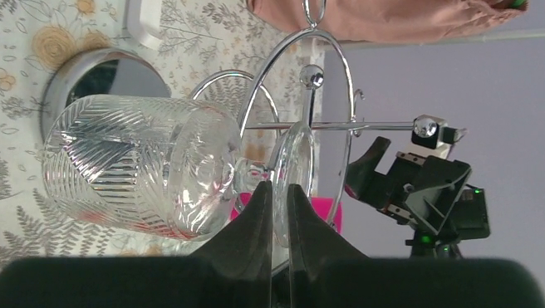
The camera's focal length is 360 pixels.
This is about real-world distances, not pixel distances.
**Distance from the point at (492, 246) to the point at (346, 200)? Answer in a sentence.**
A straight line from the point at (346, 200) to the point at (492, 246) would be 380 mm long.

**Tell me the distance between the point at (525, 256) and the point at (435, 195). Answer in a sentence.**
Between the point at (525, 256) and the point at (435, 195), the distance is 584 mm.

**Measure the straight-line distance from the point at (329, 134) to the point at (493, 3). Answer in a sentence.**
In the real scene, the point at (329, 134) and the point at (493, 3) are separated by 535 mm, point to point.

